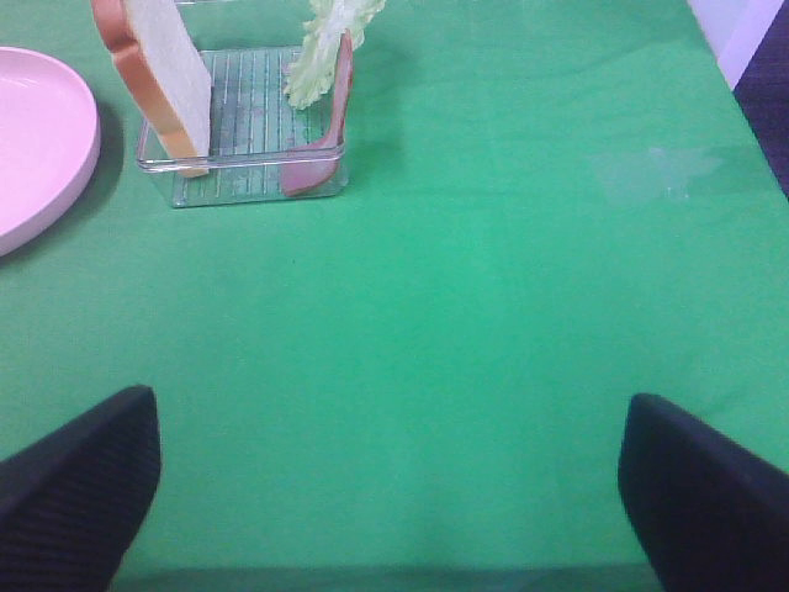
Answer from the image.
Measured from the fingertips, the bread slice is 32.8 cm away.
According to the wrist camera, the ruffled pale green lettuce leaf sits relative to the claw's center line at 4.7 cm up.
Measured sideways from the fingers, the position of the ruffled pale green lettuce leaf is 5.5 cm left.
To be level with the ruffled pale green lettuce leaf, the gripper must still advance 38.7 cm.
